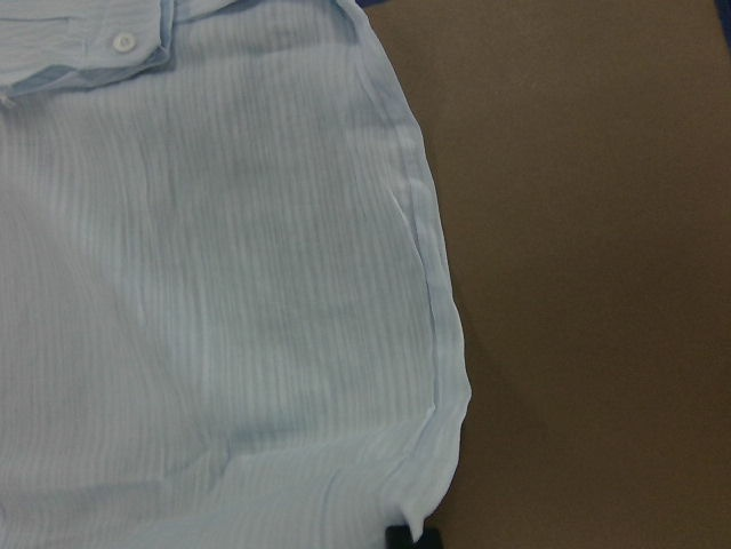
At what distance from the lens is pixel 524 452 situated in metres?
0.254

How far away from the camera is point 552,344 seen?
10.14 inches

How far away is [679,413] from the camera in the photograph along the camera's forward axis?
0.246 metres

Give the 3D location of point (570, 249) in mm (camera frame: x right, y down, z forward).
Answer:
(101, -11, 261)

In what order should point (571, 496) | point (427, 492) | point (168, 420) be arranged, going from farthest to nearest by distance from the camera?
point (168, 420) → point (571, 496) → point (427, 492)

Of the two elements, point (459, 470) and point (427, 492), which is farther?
point (459, 470)

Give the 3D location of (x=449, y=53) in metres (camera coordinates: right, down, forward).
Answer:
(0.044, -0.117, 0.282)

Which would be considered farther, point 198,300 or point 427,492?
point 198,300

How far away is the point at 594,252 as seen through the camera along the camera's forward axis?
26.0 cm

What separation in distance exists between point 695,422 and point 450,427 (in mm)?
113

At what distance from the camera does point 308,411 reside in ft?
0.887

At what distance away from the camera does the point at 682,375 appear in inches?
9.74

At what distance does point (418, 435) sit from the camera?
256mm

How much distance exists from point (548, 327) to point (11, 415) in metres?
0.295

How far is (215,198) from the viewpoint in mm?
291

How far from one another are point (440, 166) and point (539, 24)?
0.091 metres

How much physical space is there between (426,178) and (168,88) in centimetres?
15.7

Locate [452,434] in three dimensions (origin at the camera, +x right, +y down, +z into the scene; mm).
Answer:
(41, 76, 251)

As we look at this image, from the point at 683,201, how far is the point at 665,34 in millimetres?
87

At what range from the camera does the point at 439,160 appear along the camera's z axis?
0.276 m

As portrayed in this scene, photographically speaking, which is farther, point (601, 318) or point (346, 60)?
point (346, 60)

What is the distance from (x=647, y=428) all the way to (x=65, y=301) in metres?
0.310

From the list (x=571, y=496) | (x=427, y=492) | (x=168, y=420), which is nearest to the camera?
(x=427, y=492)
